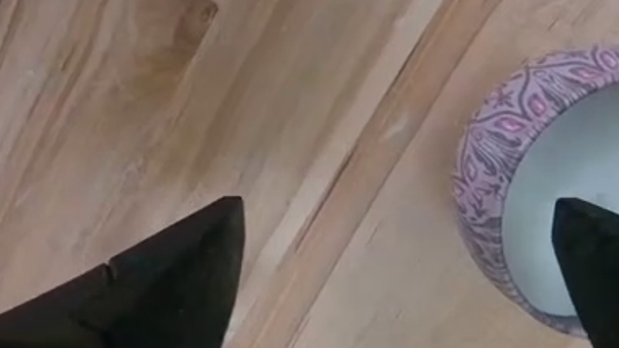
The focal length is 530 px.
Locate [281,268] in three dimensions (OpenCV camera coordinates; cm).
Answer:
(-0.7, 2.6, 14.9)

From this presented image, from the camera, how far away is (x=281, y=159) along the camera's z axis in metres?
0.138

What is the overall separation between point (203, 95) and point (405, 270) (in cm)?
7.3

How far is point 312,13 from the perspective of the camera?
0.125 m

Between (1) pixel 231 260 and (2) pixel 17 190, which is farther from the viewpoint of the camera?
(2) pixel 17 190

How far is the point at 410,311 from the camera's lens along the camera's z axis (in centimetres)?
15.5

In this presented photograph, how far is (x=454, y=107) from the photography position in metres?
0.134

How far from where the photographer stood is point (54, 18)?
124 mm

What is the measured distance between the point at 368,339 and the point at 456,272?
0.107ft

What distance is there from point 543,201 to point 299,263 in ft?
0.226

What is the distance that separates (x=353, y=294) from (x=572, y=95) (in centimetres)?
8.5

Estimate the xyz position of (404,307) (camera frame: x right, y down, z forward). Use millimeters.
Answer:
(28, 39, 155)

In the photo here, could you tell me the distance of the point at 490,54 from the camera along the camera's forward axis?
129 millimetres

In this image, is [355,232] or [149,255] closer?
[149,255]

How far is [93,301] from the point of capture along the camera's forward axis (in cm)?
6.6

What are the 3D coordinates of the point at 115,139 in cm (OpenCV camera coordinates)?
(-4.8, -0.9, 13.4)

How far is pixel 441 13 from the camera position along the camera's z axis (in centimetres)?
12.5

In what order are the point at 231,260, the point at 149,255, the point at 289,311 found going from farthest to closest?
1. the point at 289,311
2. the point at 231,260
3. the point at 149,255

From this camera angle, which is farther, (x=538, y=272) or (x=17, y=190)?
(x=17, y=190)

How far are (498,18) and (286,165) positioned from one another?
6.5 cm

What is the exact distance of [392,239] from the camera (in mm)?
147

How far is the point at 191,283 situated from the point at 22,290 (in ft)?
0.296

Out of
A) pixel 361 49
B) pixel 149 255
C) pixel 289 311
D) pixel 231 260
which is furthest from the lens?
pixel 289 311
